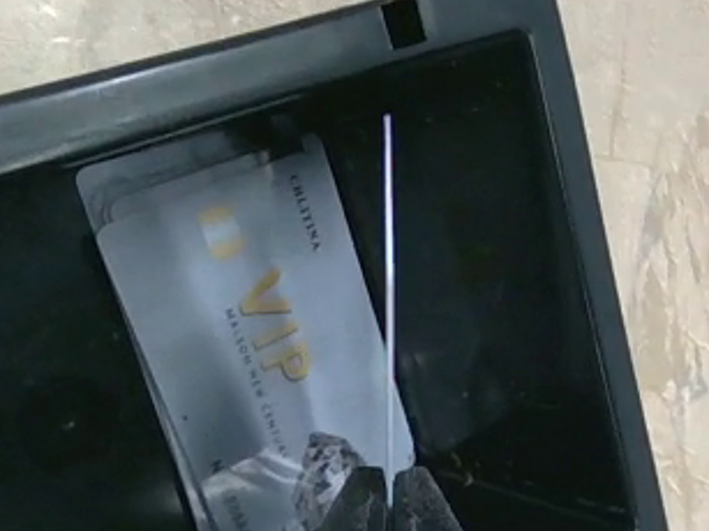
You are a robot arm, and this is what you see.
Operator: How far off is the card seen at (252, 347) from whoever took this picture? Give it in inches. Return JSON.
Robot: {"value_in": 8.2}
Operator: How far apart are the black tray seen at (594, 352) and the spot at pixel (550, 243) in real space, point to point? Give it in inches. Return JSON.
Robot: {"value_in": 0.9}
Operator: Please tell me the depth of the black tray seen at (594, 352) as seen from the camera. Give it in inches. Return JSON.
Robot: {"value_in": 6.8}
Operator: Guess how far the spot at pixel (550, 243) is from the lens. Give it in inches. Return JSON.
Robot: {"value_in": 6.8}
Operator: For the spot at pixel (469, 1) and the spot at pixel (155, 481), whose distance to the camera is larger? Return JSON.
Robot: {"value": "spot at pixel (155, 481)"}
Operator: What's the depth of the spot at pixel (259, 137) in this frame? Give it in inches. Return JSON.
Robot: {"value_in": 8.1}
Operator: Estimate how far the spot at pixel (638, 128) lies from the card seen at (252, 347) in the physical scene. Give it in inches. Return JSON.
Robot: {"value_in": 6.0}
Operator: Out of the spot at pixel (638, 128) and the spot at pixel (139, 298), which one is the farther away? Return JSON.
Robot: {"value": "spot at pixel (638, 128)"}
